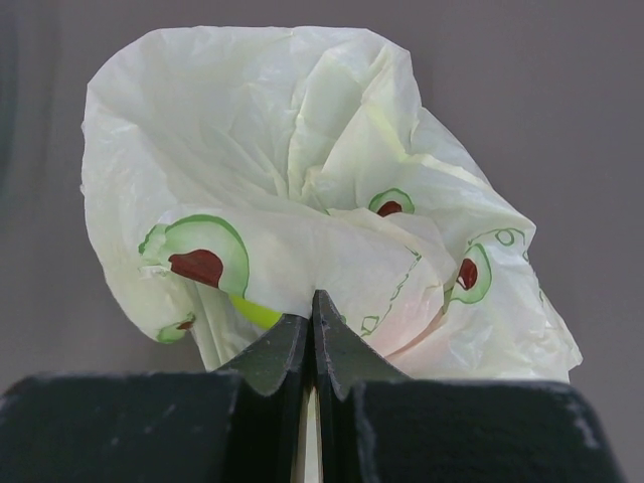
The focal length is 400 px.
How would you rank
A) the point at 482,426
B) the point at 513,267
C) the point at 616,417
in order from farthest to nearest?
the point at 616,417 → the point at 513,267 → the point at 482,426

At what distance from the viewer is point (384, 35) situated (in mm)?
338

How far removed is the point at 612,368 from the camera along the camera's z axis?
12.82 inches

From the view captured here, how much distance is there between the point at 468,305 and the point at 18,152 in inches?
14.88

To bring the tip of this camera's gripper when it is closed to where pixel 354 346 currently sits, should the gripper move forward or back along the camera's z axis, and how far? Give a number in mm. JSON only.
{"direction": "back", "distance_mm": 57}

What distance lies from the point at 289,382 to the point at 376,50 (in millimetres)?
288

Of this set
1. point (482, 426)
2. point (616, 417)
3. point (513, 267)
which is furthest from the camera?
point (616, 417)

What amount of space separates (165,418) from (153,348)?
1.080 feet

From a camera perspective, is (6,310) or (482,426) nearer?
(482,426)

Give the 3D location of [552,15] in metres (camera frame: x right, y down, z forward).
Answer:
(0.201, -0.199, 0.339)

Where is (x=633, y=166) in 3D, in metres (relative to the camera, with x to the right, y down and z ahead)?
(0.266, -0.067, 0.333)

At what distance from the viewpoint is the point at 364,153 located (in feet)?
0.926

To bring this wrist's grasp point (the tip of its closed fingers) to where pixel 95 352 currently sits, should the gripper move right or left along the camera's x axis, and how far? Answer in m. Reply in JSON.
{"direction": "left", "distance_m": 0.185}

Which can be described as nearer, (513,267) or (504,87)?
(513,267)

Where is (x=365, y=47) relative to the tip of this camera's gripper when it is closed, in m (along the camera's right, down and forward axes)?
(0.037, -0.169, 0.146)

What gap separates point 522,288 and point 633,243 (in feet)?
0.616

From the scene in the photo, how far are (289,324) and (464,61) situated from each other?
1.046 ft

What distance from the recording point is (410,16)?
339 mm

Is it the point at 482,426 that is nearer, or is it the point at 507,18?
the point at 482,426

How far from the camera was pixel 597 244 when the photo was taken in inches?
12.98

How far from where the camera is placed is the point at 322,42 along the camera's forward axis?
0.967 feet

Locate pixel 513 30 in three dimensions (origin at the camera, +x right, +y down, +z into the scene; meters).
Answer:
(0.167, -0.186, 0.338)

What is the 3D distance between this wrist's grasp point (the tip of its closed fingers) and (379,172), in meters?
0.161

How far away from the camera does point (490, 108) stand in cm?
33.5

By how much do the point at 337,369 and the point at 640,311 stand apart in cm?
36.6

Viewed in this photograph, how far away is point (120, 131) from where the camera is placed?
7.42 inches

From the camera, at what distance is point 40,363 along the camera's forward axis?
1.066ft
